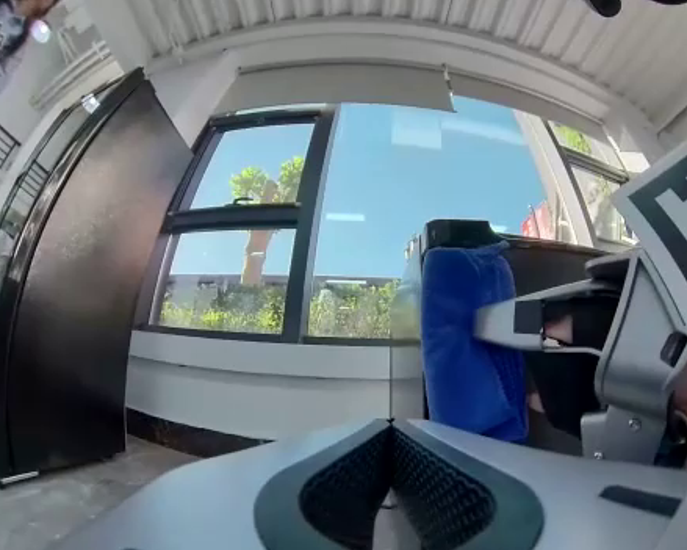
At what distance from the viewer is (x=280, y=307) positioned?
115.7 cm

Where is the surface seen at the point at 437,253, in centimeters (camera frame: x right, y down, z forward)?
(7.3, -1.8, 17.6)

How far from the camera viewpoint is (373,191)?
145.2 centimetres

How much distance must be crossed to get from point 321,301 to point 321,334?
163 mm

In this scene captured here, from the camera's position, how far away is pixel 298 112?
1536 mm

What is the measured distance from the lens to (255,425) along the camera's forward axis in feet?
2.081

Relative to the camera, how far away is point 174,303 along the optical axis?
125.8 cm

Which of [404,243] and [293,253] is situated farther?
[404,243]

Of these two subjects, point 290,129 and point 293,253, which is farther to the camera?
point 290,129

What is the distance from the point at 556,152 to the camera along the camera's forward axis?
1.261 meters

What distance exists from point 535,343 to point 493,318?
0.038m

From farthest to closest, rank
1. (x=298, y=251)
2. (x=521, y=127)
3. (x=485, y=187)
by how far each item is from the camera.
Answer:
(x=521, y=127) > (x=485, y=187) > (x=298, y=251)

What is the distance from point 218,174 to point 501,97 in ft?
7.188

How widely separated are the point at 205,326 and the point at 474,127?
2.473 meters

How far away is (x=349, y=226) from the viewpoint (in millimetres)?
1338

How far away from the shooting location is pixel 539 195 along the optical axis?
143.0 cm

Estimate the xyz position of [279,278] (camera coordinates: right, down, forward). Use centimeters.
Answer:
(-32.7, 1.3, 121.6)

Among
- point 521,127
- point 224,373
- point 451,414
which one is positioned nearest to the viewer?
point 451,414

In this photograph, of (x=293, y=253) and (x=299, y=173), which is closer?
(x=293, y=253)

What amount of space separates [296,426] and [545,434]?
66.1cm

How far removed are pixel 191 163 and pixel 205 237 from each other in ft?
1.919

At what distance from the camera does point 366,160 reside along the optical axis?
1.570m

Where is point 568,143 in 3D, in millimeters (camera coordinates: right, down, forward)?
(2022, -1339, 1496)
